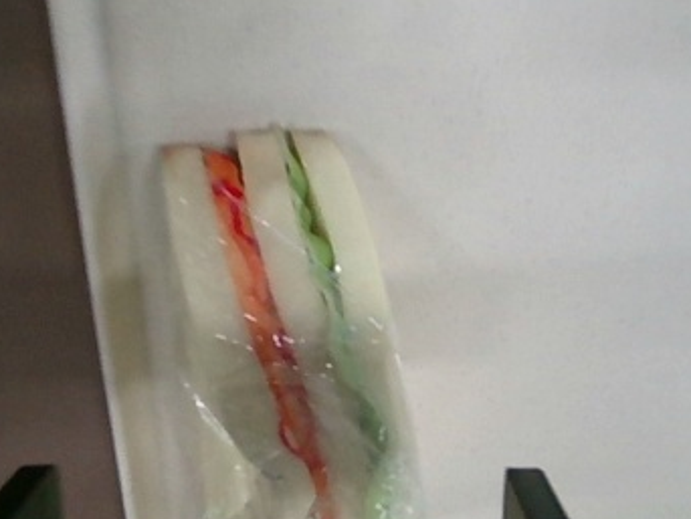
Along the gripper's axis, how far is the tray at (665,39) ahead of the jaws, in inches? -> 2.8 in
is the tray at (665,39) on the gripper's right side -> yes
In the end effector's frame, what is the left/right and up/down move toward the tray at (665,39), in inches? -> right: 4.0 in / up: 3.8 in
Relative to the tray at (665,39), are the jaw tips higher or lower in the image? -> lower
